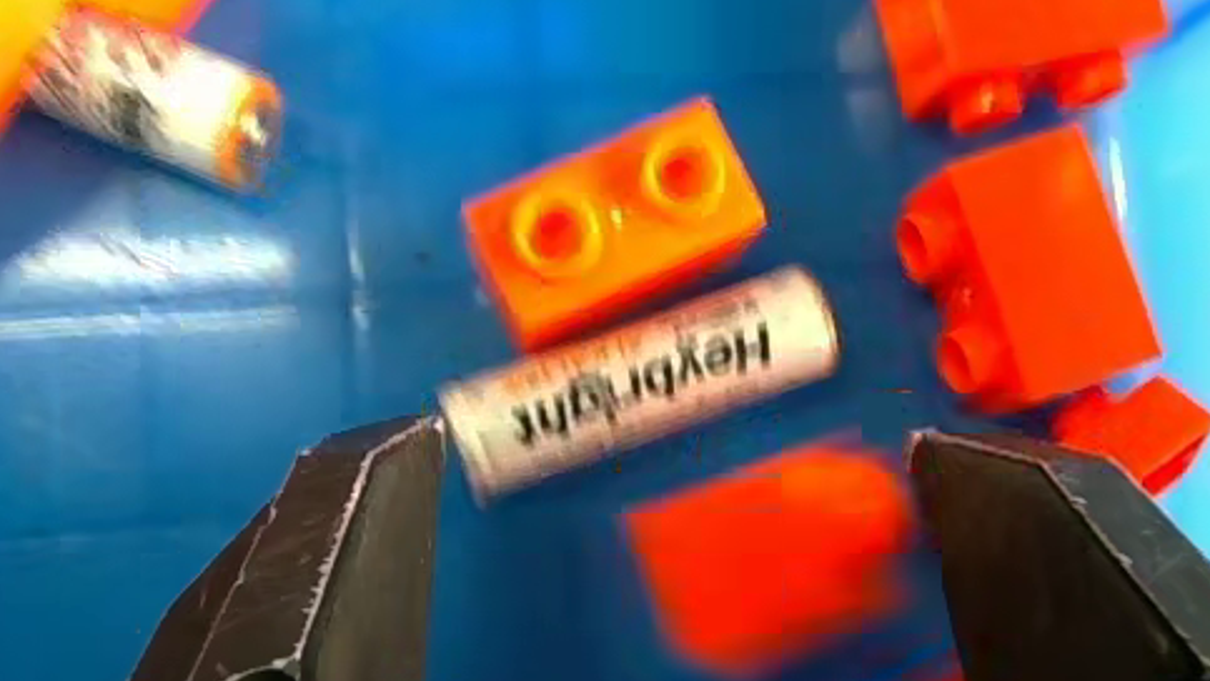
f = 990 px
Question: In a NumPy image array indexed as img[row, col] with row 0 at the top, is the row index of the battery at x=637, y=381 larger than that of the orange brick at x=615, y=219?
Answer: Yes.

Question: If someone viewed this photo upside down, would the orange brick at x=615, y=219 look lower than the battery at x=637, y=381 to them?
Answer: Yes.

